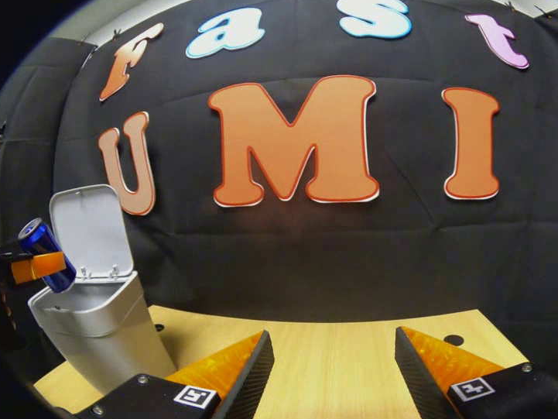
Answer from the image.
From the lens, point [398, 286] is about 53.4 cm away.
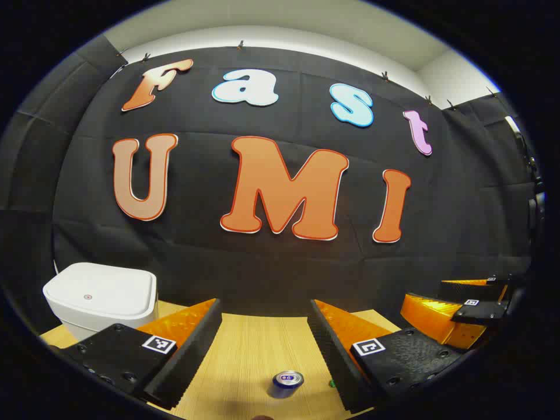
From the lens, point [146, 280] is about 30.0 cm away.
